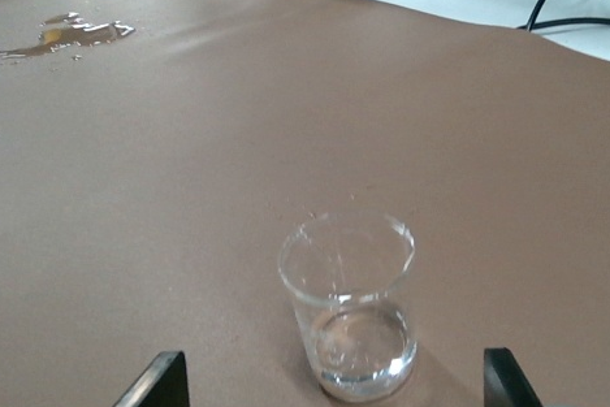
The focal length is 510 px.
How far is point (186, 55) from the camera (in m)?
0.526
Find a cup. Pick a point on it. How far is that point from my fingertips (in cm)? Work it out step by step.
Where the fingertips would meet: pixel (338, 355), depth ≈ 16.4 cm
Cup: pixel (346, 262), depth ≈ 23.6 cm
Ahead = object depth − fingertip depth = 23.6 − 16.4 = 7.2 cm
Right of the fingertips ≈ -0.1 cm
Down from the fingertips ≈ -1.8 cm
Distance = √(ahead² + right² + down²) = √(7.2² + (-0.1)² + (-1.8)²) = 7.4 cm
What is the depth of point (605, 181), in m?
0.288
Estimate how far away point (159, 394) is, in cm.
12.8
